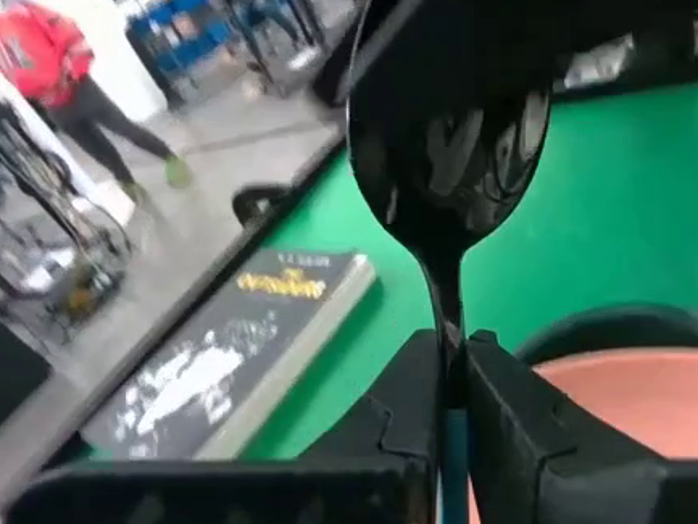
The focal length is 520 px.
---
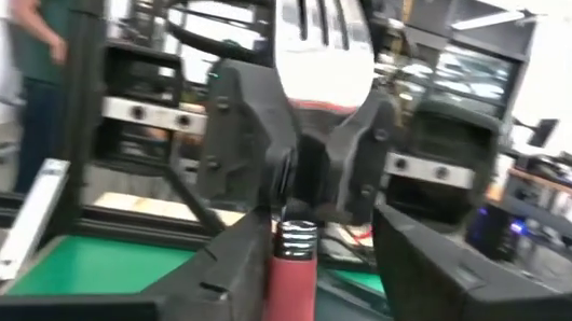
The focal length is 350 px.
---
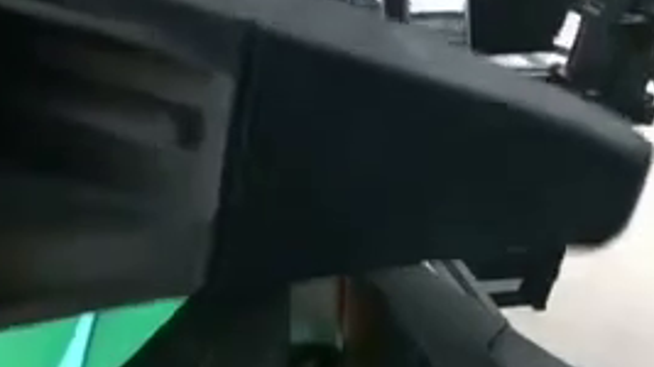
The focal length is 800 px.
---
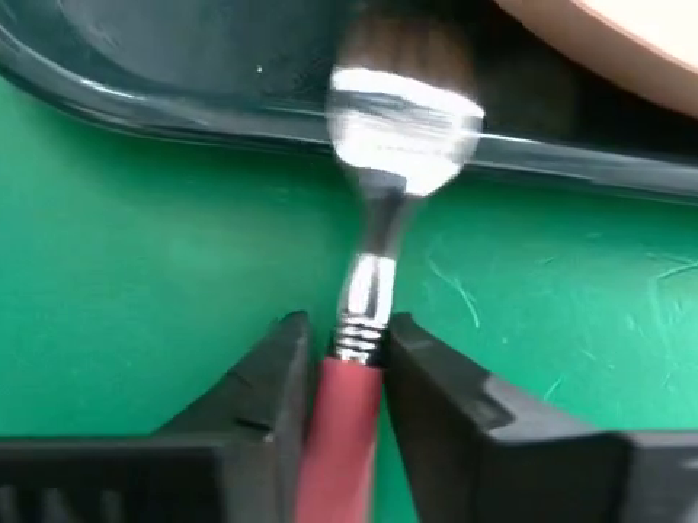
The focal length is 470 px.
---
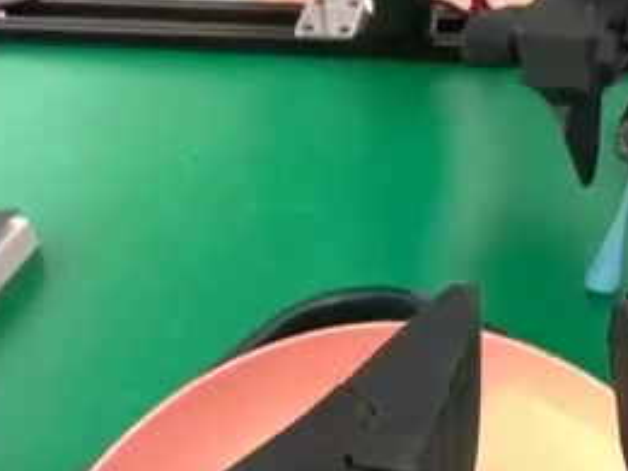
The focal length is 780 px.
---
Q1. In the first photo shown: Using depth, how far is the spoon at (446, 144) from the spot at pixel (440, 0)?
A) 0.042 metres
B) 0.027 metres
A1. B)

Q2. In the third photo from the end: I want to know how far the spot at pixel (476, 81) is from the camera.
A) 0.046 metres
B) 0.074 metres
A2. B)

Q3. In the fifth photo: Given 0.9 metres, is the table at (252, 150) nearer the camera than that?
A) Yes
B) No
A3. A)

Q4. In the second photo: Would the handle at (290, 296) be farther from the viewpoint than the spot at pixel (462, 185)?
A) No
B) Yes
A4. A)

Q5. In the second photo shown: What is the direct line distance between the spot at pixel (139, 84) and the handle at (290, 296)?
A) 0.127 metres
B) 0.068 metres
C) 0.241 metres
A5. A)

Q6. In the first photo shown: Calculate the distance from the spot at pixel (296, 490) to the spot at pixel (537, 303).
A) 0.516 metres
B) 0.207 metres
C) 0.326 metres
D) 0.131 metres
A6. C)

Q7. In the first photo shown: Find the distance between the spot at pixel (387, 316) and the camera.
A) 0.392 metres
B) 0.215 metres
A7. A)

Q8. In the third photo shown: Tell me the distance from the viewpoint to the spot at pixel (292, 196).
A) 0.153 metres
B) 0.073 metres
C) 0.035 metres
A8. B)

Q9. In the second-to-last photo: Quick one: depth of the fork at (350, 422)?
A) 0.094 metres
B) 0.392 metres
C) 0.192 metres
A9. A)

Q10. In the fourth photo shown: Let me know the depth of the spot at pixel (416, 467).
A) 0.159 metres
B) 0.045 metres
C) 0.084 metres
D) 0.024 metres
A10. C)

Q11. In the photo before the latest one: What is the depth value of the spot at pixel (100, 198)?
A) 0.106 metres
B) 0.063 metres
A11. A)

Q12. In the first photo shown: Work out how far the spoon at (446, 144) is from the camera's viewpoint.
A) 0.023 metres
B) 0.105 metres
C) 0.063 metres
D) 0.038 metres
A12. B)

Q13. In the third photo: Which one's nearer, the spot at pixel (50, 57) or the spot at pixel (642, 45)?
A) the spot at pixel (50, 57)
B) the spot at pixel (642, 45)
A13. A)

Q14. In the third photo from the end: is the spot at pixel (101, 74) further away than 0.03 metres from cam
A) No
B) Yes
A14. B)

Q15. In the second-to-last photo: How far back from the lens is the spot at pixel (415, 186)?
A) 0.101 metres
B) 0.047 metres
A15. A)

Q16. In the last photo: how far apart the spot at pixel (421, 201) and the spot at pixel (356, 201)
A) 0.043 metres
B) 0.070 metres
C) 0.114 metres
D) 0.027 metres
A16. A)

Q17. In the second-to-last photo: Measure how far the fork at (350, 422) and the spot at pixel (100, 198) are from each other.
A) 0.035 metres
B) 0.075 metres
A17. B)

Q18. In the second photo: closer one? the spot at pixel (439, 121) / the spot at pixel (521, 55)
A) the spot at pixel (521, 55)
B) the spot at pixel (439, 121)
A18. B)

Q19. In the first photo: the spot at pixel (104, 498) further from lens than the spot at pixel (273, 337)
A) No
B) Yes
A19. A)

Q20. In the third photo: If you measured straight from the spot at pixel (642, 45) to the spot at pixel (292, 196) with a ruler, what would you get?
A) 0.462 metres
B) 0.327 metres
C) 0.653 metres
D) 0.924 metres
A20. C)

